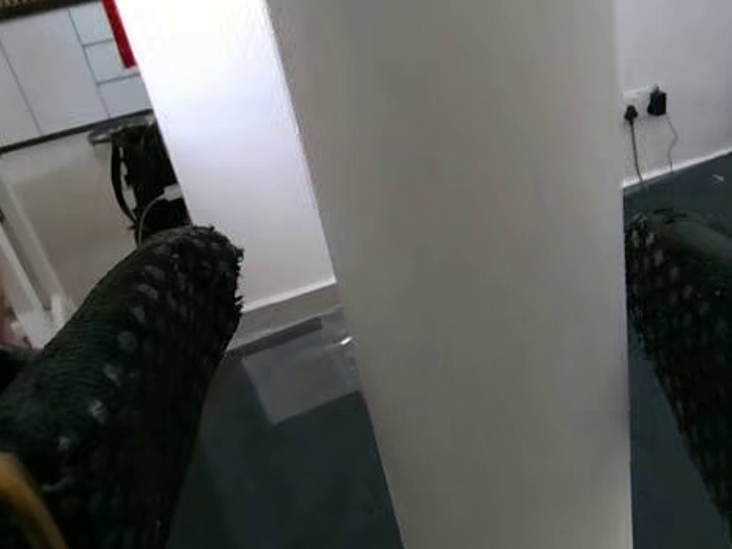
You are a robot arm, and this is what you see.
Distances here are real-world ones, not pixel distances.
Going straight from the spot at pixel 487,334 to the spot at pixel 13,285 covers 40.4 inches.
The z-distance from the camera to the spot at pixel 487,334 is 3.0 inches.
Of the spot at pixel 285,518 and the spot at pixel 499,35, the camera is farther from the spot at pixel 285,518.
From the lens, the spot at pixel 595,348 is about 3.2 inches away.
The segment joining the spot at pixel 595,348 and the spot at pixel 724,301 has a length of 0.7 inches.
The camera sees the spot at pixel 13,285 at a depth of 37.4 inches.
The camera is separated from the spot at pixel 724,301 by 2.8 inches.
